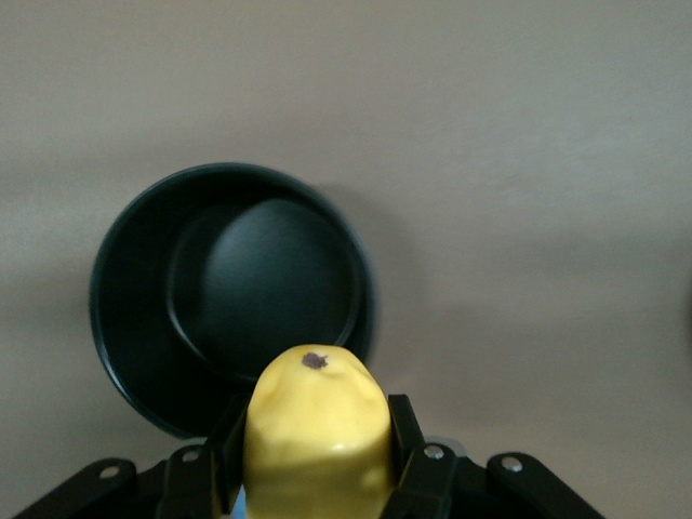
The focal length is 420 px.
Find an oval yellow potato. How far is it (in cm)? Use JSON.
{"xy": [318, 426], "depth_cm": 11.4}
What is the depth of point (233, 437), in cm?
12.8
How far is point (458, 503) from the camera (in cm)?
10.3
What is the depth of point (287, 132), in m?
0.31
